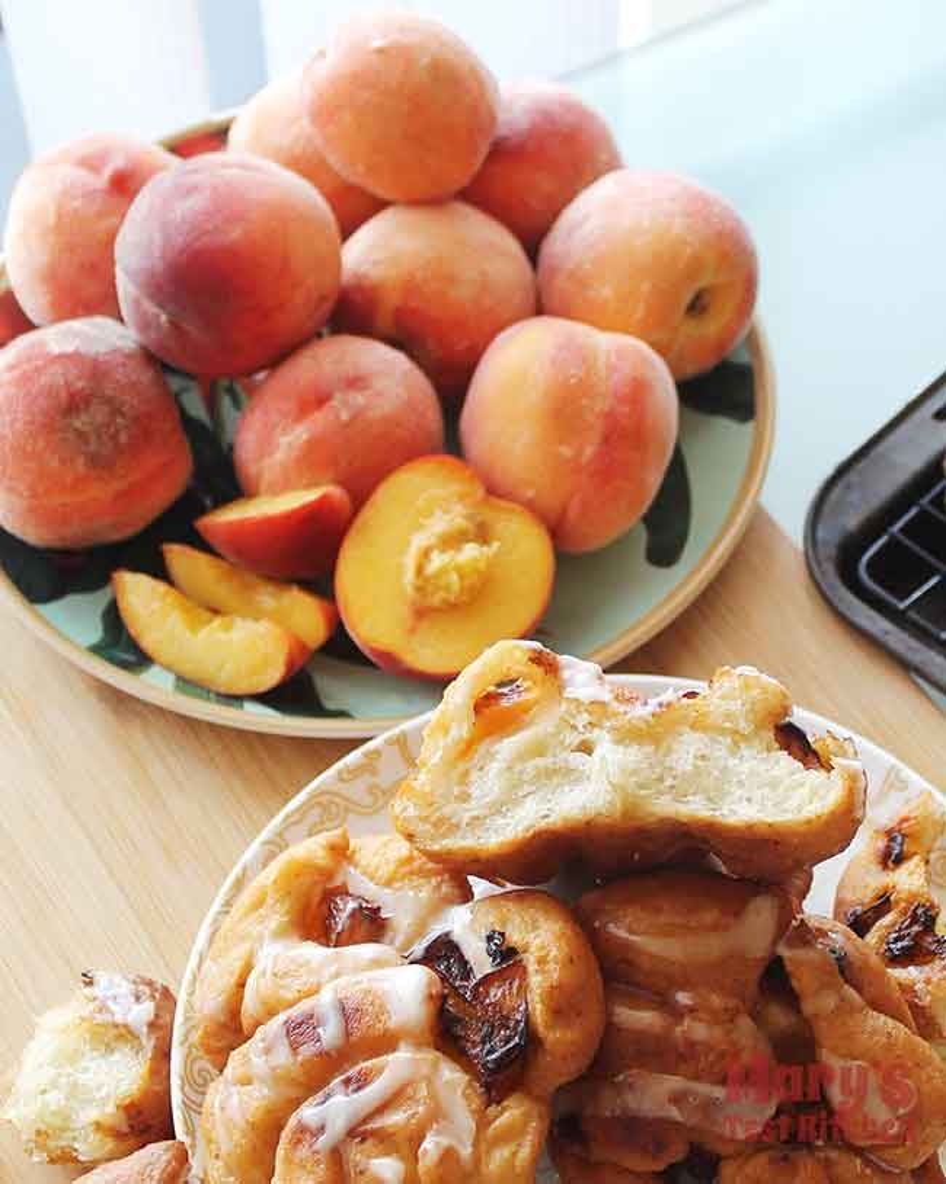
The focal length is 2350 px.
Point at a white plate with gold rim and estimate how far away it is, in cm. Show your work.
Location: (368, 814)
Opposite edges: (194, 942), (840, 727)
Size in the image = √((840 - 194)² + (942 - 727)²) = 681 px
Actual size ≈ 19.8 cm
Distance from the camera = focal length × actual size / size in the image = 2350 × 19.8 / 681 = 68.3 cm
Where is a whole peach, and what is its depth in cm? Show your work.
Location: (571, 427)
Opposite edges: (510, 328), (632, 523)
Size in the image = √((632 - 510)² + (523 - 328)²) = 230 px
Actual size ≈ 7.4 cm
Distance from the camera = focal length × actual size / size in the image = 2350 × 7.4 / 230 = 75.6 cm
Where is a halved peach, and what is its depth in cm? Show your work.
Location: (440, 570)
Opposite edges: (350, 631), (530, 511)
Size in the image = √((530 - 350)² + (631 - 511)²) = 216 px
Actual size ≈ 6.8 cm
Distance from the camera = focal length × actual size / size in the image = 2350 × 6.8 / 216 = 74.0 cm
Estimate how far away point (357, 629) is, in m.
0.74
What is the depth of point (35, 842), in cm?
73.4
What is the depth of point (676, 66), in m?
1.01
